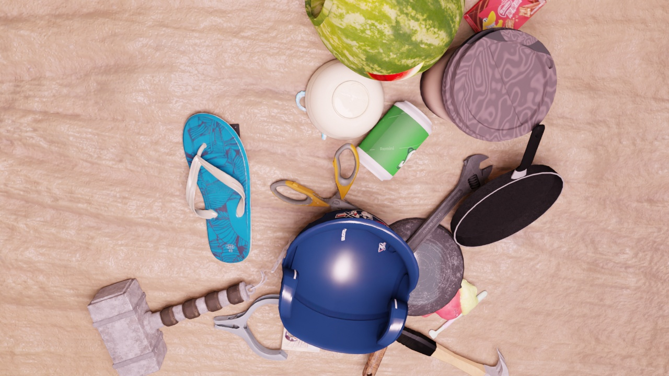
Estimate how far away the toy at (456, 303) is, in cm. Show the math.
Opposite edges: (424, 317), (465, 280)
Real span ≈ 11.6 cm
Apparent span = sqrt((465 - 424)^2 + (317 - 280)^2) = 55 px
Focal length ≈ 480 px
Depth = focal length * real span / apparent span = 480 * 11.6 / 55 = 101.2 cm
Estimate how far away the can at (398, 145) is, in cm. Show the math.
Opposite edges: (419, 109), (367, 169)
Real span ≈ 14.8 cm
Apparent span = sqrt((419 - 367)^2 + (169 - 109)^2) = 79 px
Depth = focal length * real span / apparent span = 480 * 14.8 / 79 = 89.9 cm
